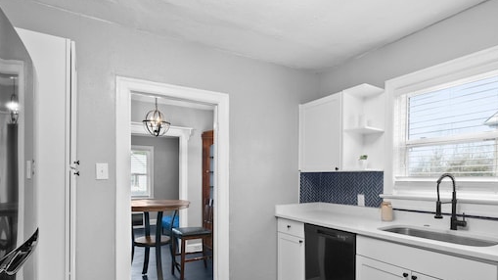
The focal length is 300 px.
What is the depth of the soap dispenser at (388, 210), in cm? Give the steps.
Endpoints: (387, 200), (387, 221)
True size ≈ 18.6 cm
Size in pixels = 221 − 200 = 21 px
Depth = focal length × true size ÷ size in pixels = 300 × 18.6 ÷ 21 = 265.7 cm
